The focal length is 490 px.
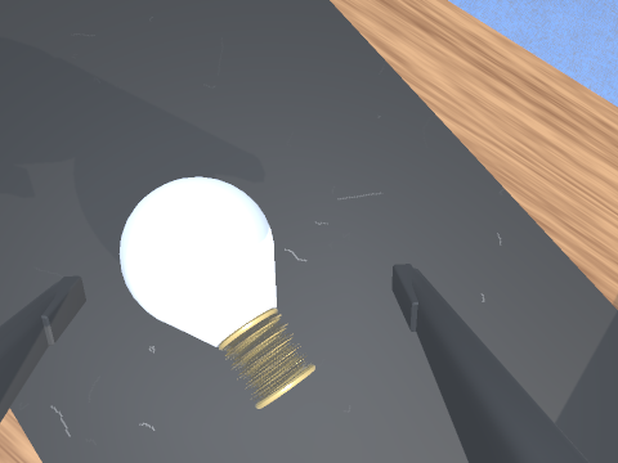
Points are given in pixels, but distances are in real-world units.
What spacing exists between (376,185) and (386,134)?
0.089ft

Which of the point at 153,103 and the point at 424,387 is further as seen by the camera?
the point at 153,103

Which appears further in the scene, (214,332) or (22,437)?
(22,437)

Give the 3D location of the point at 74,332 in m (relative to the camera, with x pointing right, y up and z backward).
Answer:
(-0.097, -0.042, -0.197)

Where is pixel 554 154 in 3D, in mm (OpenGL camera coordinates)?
(118, 37, -240)

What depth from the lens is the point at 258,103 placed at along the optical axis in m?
0.23

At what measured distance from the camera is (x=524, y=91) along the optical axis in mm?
249

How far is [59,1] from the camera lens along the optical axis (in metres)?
0.24

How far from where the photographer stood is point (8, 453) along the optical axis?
0.605ft

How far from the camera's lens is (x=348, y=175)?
227mm

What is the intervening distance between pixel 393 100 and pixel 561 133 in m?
0.08

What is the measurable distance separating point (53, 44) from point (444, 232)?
0.21 meters

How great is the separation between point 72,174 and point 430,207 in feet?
0.54

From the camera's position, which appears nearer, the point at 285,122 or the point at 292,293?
the point at 292,293

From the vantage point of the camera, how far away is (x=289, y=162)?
0.23m

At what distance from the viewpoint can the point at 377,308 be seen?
0.690 ft

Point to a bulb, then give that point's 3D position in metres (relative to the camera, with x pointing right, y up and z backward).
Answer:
[213, 277], at (-0.031, -0.015, -0.157)

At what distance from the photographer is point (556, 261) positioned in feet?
0.73
